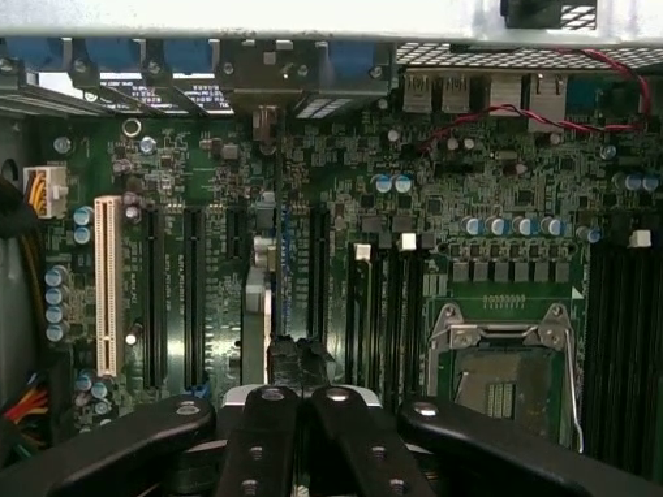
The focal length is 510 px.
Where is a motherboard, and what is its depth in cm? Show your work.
Pixel: (416, 241)
Opposite edges: (46, 249), (590, 261)
Apparent span = √((590 − 46)² + (261 − 249)²) = 544 px
Actual span ≈ 27.4 cm
Depth = focal length × actual span ÷ apparent span = 510 × 27.4 ÷ 544 = 25.7 cm
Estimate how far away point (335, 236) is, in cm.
25.5
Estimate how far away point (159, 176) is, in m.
0.251
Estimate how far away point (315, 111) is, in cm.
19.9
